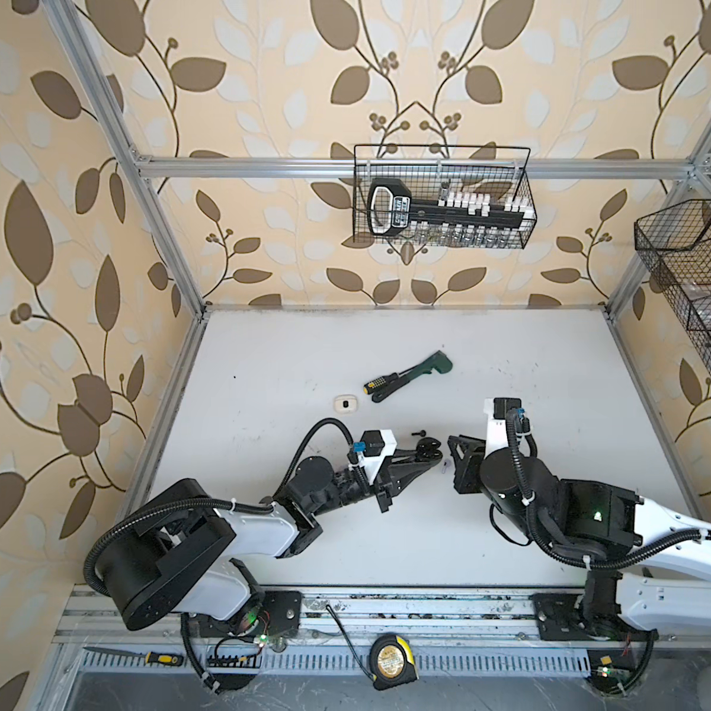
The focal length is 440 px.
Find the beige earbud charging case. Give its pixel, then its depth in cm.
(342, 404), 100.3 cm
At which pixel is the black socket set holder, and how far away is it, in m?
(392, 209), 0.848 m
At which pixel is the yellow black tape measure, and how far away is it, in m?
(391, 663), 0.680 m
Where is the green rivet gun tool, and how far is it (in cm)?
(380, 387), 103.8 cm
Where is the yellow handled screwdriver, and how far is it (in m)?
(151, 657), 0.702 m
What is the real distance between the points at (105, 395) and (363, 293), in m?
0.665
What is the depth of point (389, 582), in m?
0.788
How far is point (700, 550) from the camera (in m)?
0.453
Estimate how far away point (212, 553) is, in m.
0.452
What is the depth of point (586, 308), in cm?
124.1
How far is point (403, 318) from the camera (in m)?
1.227
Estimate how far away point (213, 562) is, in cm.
46.6
